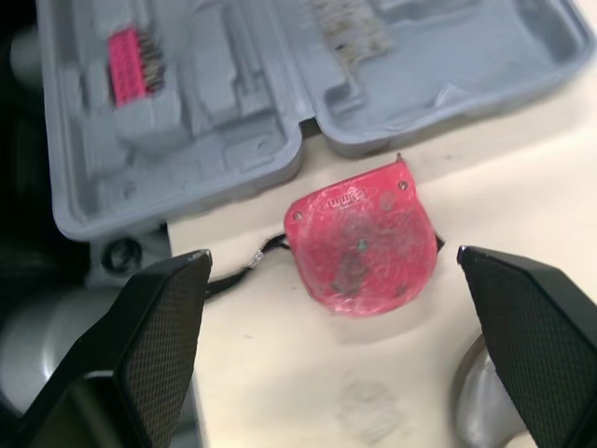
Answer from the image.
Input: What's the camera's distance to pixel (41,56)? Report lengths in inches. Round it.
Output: approximately 8 in
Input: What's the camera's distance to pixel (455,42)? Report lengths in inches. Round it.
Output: approximately 8 in
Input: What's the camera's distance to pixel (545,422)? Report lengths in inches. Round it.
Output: approximately 3 in
